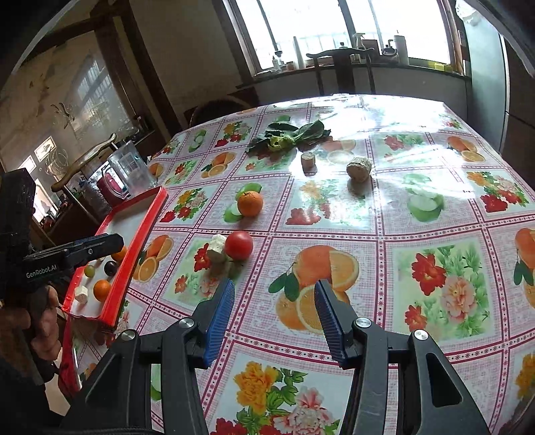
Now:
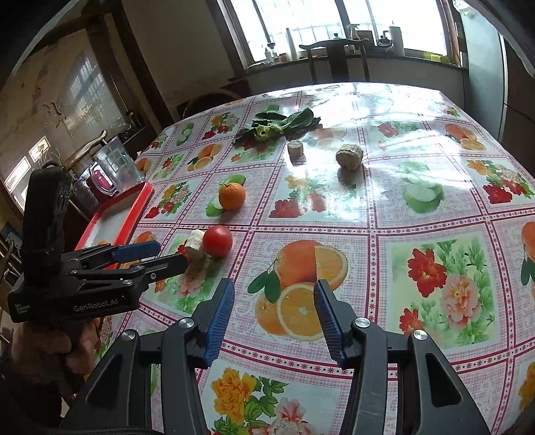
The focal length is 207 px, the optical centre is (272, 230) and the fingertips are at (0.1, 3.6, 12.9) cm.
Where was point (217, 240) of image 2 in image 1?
[239, 244]
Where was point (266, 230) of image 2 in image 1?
[284, 236]
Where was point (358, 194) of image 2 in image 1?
[367, 204]
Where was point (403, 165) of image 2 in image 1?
[408, 177]
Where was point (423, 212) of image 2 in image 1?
[426, 220]
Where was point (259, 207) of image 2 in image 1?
[276, 214]
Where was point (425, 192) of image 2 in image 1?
[428, 202]
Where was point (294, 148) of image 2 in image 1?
[307, 159]
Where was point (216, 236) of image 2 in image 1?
[238, 241]
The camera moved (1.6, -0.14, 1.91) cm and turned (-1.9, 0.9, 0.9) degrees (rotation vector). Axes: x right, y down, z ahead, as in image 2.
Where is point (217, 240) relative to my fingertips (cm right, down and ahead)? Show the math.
Match in image 1: (239, 244)
Lens distortion: too large to triangulate
Depth ≈ 19.4 cm
Right of the camera ≈ -5.4 cm
Down from the camera ≈ 1.0 cm
From the fingertips = (right, down, depth) − fingertips = (-5.4, 1.0, 19.4) − (0.1, 3.6, 12.9) = (-5.5, -2.6, 6.5) cm
Between the fingers? no
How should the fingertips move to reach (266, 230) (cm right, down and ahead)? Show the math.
Match in image 1: (284, 236)
Lens distortion: small
With the camera's turn undone = (284, 236) rotated by (1.9, -0.9, -0.9) degrees = (281, 229)
Parallax in x = 281 − 266 = 15 px
Pixels from centre = 281 − 272 = 9 px
Depth = (focal length × move right − pixels from centre × move ahead) ÷ parallax = (207 × 1.6 − 9 × 1.91) ÷ 15 = (331.2 − 17.19) ÷ 15 = 314.01 ÷ 15 = 20.9 cm
Right of the camera = (x − centre x) × depth ÷ focal length = (266 − 272) × 20.9 ÷ 207 = -0.6 cm
Down from the camera = (y − centre y) × depth ÷ focal length = (230 − 230) × 20.9 ÷ 207 = 0.0 cm
From the fingertips = (right, down, depth) − fingertips = (-0.6, 0.0, 20.9) − (0.1, 3.6, 12.9) = (-0.7, -3.6, 8.0) cm
Between the fingers? no
